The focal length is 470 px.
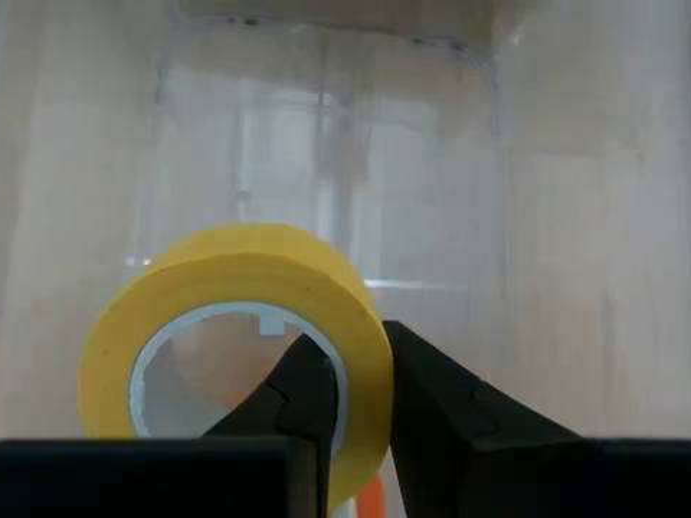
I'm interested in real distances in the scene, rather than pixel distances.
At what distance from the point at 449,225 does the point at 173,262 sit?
141mm

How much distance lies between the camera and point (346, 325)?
0.302 ft

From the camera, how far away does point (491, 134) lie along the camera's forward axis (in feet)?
0.711

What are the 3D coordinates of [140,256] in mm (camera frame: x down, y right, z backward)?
(-1, -81, -177)

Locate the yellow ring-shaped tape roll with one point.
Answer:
(238,338)

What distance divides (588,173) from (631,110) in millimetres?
42

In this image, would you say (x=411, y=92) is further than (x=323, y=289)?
Yes

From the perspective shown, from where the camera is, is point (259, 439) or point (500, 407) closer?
point (259, 439)

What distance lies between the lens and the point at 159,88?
190 millimetres

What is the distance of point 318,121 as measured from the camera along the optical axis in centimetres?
20.2

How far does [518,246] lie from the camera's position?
0.688 ft

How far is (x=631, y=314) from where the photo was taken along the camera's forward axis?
215mm

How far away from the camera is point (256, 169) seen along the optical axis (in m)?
0.193

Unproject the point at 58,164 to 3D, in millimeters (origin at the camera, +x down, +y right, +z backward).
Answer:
(-38, -115, -177)

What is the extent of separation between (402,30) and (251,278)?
0.559 feet

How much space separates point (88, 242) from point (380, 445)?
0.141 m

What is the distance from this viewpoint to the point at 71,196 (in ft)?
0.577

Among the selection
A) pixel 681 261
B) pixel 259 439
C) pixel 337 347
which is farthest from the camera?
pixel 681 261
